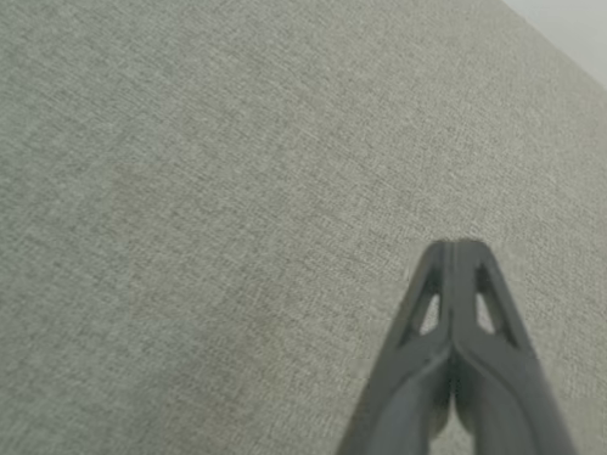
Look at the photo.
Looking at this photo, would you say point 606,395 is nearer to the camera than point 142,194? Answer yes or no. no
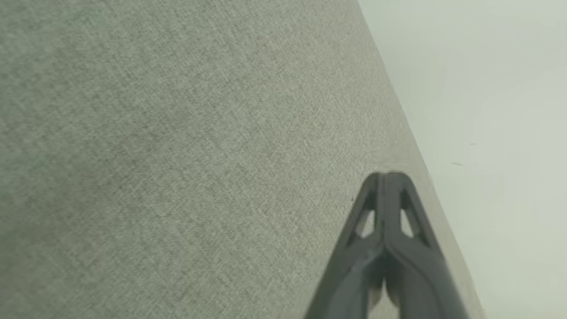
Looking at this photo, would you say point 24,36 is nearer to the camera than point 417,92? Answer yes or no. yes
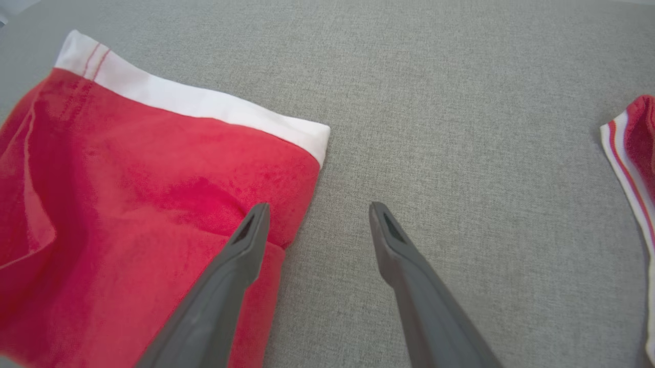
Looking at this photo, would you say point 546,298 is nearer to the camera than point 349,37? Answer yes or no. yes
